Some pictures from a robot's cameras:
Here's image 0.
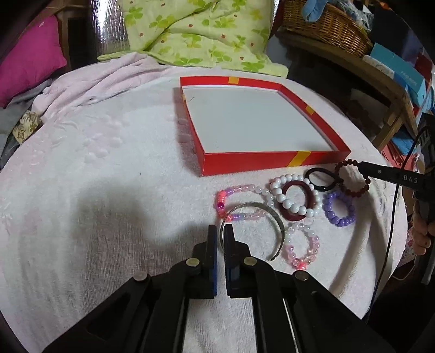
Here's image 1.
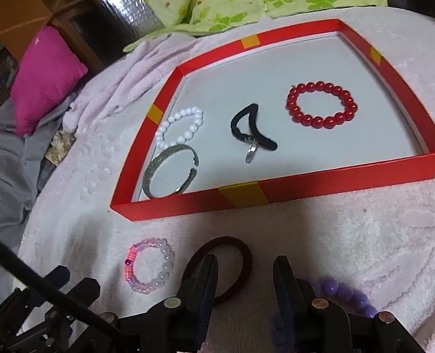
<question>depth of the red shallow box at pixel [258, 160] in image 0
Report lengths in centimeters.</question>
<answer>18.1 cm</answer>
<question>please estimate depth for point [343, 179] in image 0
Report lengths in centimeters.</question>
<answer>21.7 cm</answer>
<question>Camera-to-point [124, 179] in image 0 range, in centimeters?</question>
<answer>17.0 cm</answer>
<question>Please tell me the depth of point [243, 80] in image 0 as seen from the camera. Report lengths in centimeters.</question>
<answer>34.3 cm</answer>
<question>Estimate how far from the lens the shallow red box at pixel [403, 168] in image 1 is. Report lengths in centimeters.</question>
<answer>9.9 cm</answer>
